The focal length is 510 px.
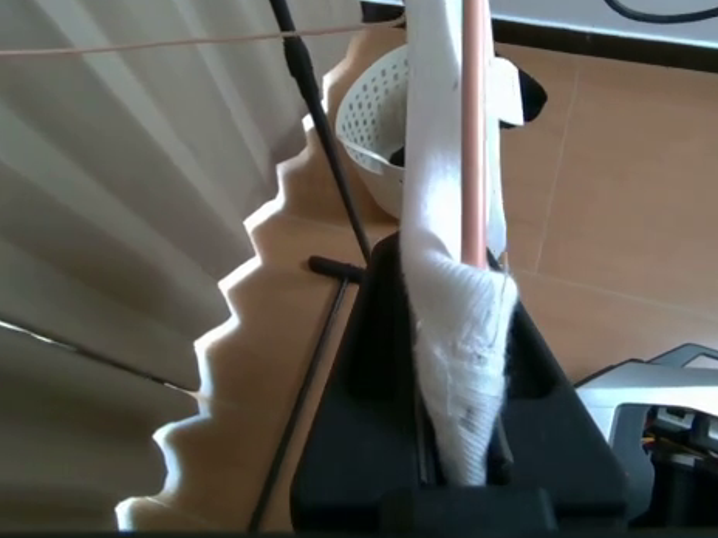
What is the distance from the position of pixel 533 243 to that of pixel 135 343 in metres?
1.03

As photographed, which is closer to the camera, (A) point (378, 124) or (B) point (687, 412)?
(B) point (687, 412)

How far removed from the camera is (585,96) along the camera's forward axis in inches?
61.85

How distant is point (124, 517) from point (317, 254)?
80.9cm

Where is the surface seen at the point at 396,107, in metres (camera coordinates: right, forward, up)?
(0.113, 1.493, 0.479)

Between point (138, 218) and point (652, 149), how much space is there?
1405 millimetres

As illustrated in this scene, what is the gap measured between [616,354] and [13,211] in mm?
1292

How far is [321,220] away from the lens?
1.54 m

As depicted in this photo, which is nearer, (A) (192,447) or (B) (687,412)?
(B) (687,412)

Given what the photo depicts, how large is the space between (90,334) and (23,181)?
0.29 metres

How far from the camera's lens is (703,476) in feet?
3.02

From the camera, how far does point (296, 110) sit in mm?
1493

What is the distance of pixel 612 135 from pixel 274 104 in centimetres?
100.7

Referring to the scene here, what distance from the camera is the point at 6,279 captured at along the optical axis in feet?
2.57

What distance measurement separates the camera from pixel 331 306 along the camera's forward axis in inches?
55.73

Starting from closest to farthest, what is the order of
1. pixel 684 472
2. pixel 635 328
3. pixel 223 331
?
1. pixel 684 472
2. pixel 635 328
3. pixel 223 331

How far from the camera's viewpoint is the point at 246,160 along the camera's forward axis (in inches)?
53.23

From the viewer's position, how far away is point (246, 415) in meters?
1.34

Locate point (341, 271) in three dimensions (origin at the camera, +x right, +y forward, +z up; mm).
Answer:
(-49, 1431, -6)

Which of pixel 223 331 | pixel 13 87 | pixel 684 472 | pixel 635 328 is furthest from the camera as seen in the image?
pixel 223 331

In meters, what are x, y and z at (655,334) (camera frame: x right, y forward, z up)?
(0.757, 1.240, -0.168)

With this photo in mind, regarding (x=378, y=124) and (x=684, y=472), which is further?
(x=378, y=124)

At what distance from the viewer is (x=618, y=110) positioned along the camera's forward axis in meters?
1.53
